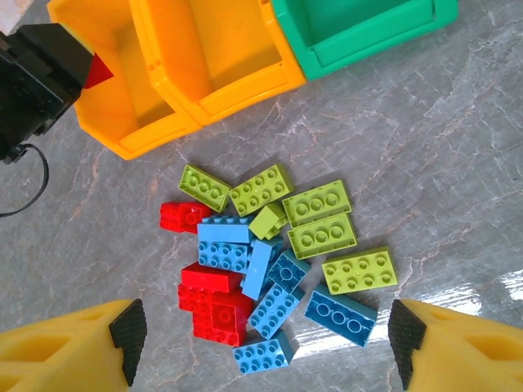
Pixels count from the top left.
**What is the two-direction offset between the gripper axis and the green container @ (x=368, y=41)?**
82 mm to the right, 71 mm up

**Approach-axis distance from fingertips to the green container @ (x=368, y=41), please.**
214 mm

